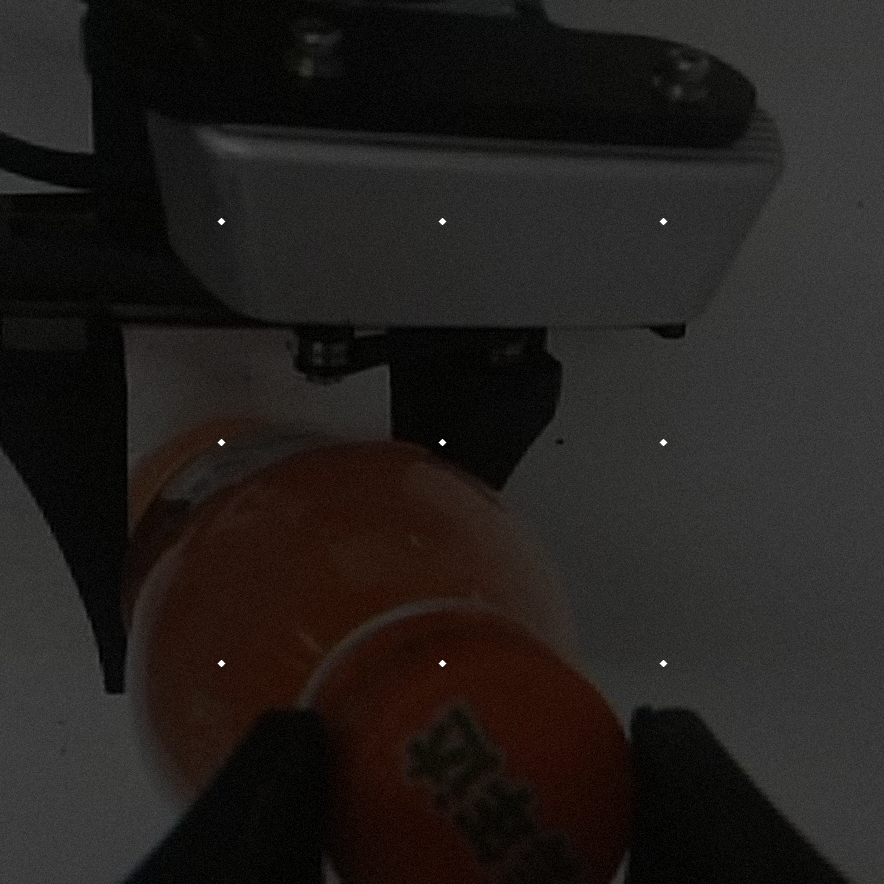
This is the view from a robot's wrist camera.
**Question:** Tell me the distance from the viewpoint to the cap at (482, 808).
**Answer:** 108 millimetres.

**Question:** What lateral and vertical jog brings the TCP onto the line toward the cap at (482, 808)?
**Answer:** 0 millimetres to the right, then 9 millimetres up.

